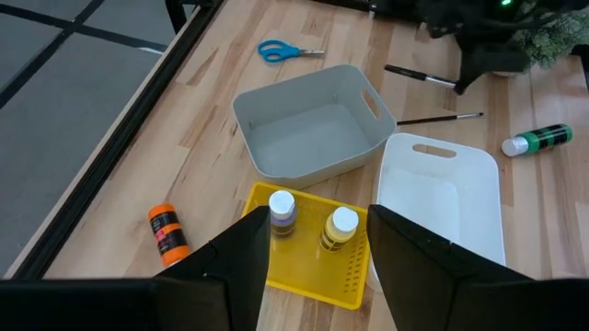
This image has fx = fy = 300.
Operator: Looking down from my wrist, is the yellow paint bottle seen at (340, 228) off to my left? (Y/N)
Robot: N
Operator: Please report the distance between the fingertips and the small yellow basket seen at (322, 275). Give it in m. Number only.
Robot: 0.291
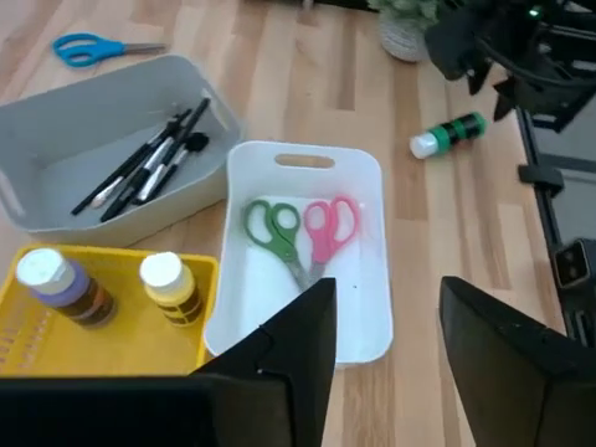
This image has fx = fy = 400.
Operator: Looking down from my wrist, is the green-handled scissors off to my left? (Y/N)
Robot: Y
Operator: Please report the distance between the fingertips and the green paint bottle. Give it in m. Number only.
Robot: 0.393
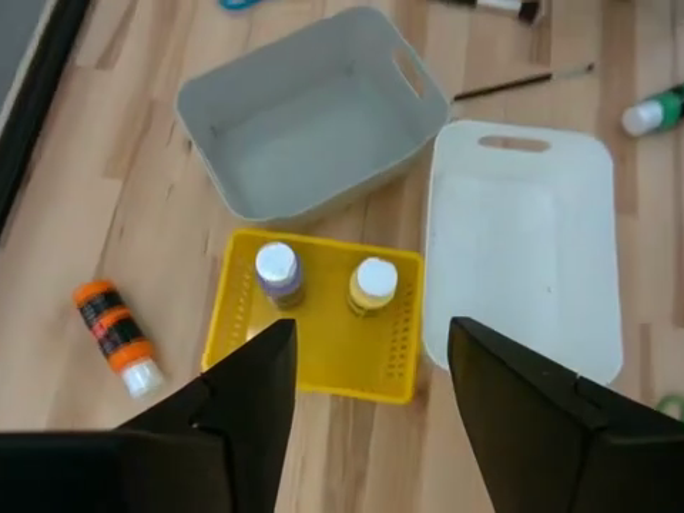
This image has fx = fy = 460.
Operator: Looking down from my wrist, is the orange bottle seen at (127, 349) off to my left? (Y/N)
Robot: Y
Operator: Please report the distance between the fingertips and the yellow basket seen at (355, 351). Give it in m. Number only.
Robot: 0.288
